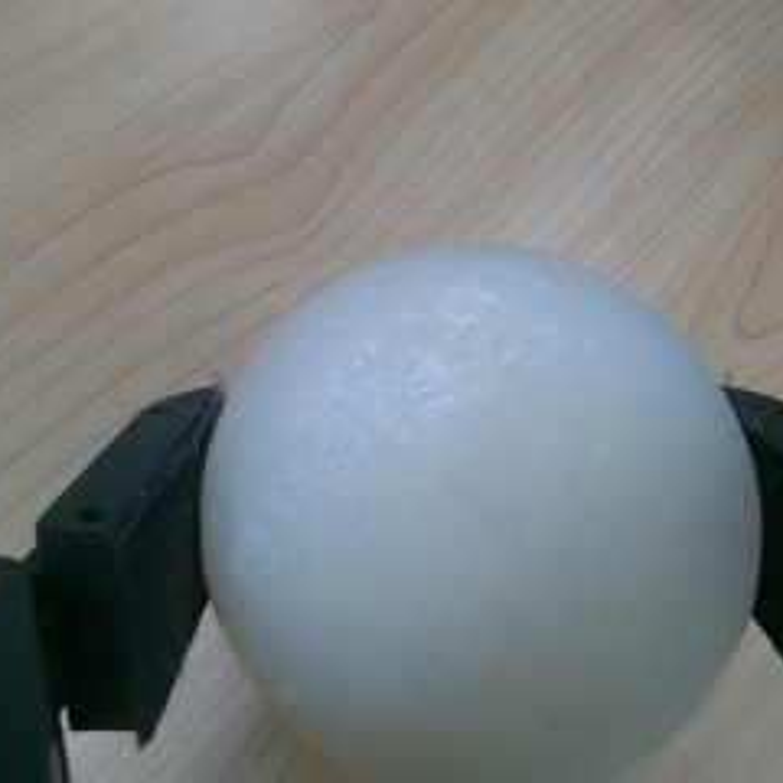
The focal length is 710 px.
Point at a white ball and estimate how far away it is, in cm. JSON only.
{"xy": [481, 523], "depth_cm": 7.1}
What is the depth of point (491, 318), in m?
0.077
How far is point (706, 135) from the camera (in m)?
0.184
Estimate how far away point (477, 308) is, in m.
0.078
